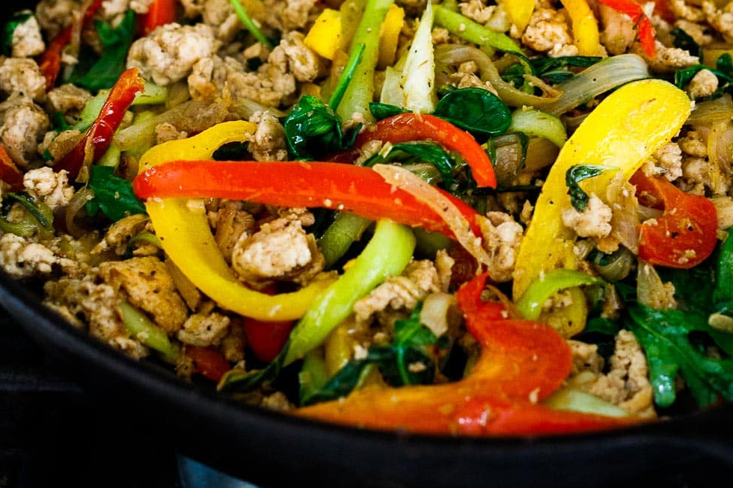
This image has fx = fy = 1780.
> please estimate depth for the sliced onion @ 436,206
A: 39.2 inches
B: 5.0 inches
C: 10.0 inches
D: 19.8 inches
D
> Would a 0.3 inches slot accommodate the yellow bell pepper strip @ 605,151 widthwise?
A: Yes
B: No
B
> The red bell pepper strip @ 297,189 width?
0.5 inches.
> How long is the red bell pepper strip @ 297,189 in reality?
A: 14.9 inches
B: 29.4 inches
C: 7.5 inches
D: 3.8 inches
D
